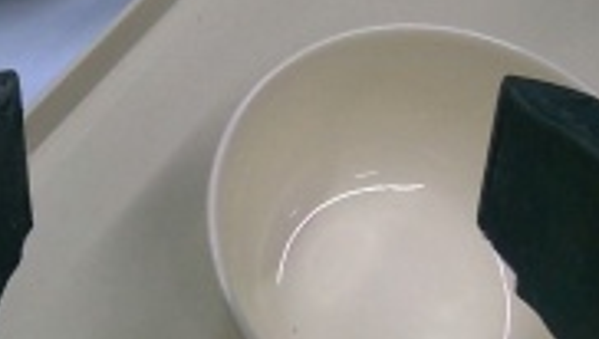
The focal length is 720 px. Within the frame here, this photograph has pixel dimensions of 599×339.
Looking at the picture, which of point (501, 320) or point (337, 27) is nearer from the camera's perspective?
point (501, 320)

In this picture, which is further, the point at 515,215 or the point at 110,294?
the point at 110,294

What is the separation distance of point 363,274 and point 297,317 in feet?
0.089

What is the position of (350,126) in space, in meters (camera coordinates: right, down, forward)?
(0.015, -0.014, 0.231)

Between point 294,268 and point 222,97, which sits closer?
point 294,268

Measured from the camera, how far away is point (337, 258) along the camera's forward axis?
0.786 feet

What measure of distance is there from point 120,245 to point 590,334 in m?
0.164

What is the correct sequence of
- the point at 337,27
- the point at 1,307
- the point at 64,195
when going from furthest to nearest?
the point at 337,27
the point at 64,195
the point at 1,307

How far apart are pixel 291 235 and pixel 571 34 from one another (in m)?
0.154

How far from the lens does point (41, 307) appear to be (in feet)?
0.694

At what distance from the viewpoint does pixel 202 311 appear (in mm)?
222

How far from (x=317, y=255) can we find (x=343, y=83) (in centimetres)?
6.0

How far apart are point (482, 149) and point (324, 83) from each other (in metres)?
0.062

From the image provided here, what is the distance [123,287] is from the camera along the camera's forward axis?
0.722ft

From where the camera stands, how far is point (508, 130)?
0.103 metres

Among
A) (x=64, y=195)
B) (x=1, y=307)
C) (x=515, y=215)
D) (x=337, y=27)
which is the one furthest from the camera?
(x=337, y=27)

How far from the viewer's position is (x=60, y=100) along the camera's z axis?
0.782ft

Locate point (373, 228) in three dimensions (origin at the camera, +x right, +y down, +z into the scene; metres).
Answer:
(0.024, 0.020, 0.247)

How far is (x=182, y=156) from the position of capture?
24.6cm

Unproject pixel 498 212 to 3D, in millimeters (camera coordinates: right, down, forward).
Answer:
(28, 6, 107)

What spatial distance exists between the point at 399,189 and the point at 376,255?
0.027m

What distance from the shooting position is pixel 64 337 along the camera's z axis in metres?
0.209

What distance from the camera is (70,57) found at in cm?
26.0
